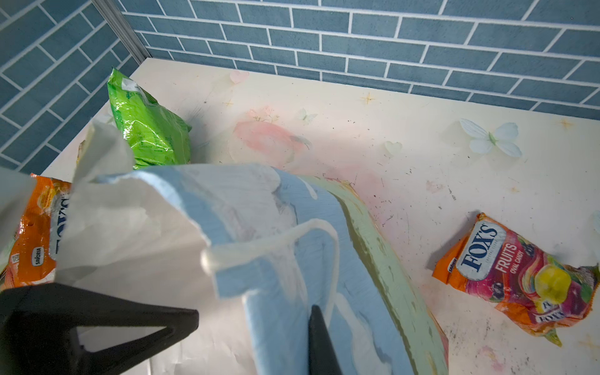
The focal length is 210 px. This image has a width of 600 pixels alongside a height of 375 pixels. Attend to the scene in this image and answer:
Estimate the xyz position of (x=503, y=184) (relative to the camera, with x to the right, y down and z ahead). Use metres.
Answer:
(0.355, -0.017, 0.373)

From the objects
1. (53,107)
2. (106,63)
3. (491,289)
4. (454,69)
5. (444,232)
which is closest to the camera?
(491,289)

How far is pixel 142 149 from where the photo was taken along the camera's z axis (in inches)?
13.48

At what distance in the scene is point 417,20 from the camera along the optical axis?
0.39 metres

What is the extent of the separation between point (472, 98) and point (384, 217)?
34.7 centimetres

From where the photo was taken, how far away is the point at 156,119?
1.161ft

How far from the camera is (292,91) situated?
51.6 cm

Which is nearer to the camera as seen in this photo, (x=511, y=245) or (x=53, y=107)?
(x=511, y=245)

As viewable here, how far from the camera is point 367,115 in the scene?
1.519 ft

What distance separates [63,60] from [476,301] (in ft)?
3.10

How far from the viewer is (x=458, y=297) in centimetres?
30.5

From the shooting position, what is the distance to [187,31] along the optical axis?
549 millimetres

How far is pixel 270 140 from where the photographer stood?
45.5 centimetres

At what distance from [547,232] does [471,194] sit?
0.12m

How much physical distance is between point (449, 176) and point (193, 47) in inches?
27.45

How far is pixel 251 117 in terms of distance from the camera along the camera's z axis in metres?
0.49

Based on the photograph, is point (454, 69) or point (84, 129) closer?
point (454, 69)

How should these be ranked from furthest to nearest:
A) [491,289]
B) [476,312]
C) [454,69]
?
[454,69], [476,312], [491,289]

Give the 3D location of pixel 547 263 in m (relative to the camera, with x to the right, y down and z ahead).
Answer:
(0.312, 0.082, 0.268)

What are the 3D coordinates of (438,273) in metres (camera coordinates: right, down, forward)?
(0.195, 0.106, 0.305)

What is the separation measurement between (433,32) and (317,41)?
22.8 cm

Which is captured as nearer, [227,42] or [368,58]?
[368,58]

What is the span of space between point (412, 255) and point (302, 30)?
18.76 inches
